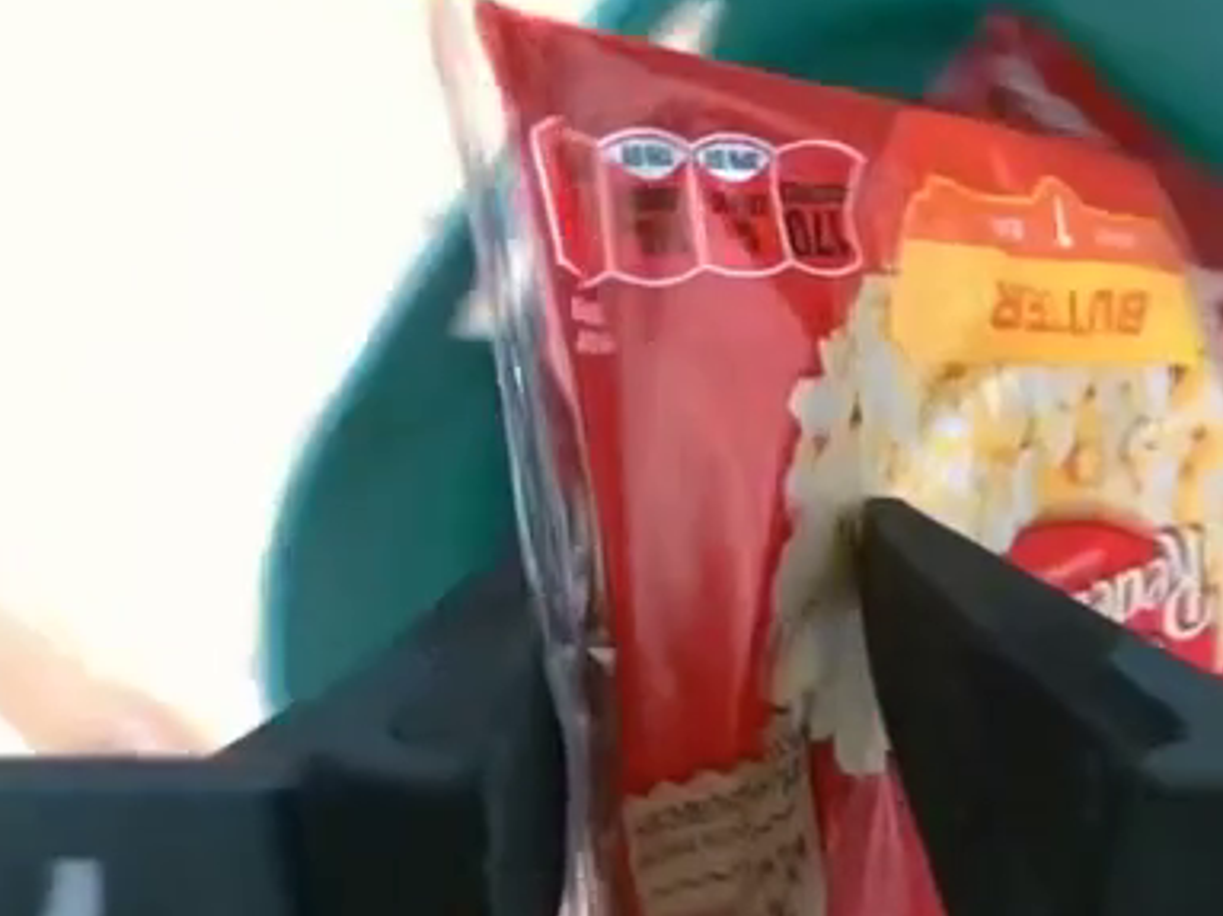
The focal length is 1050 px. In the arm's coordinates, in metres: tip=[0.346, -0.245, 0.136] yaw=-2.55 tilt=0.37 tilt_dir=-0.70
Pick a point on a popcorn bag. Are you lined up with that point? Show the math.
Popcorn bag: at (873, 295)
Where the gripper would land: (748, 538)
Error right in the picture ~ 0.012 m
Error up in the picture ~ 0.025 m
Picture right, in the arm's axes = (cos(yaw), sin(yaw)) = (cos(-2.55), sin(-2.55)) = (-0.830, -0.558)
Picture up, in the arm's axes = (-sin(yaw), cos(yaw)) = (0.558, -0.830)
Move = error right * picture right + error up * picture up = 0.012 * (-0.830, -0.558) + 0.025 * (0.558, -0.830) = (0.004, -0.027) m
New position = tip + move = (0.346, -0.245) + (0.004, -0.027) = (0.350, -0.272) m
Distance to move = sqrt(0.004**2 + (-0.027)**2) = 0.027 m
Lined up (within 0.02 m)? 0.027 >= 0.02, so no
